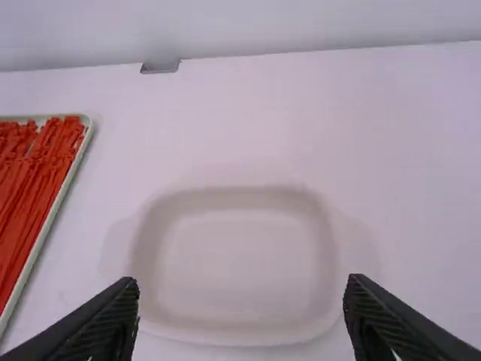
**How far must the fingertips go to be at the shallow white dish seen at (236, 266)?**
19.7 centimeters

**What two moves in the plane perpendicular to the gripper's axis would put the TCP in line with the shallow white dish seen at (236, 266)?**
left: 0.6 centimeters, down: 12.4 centimeters

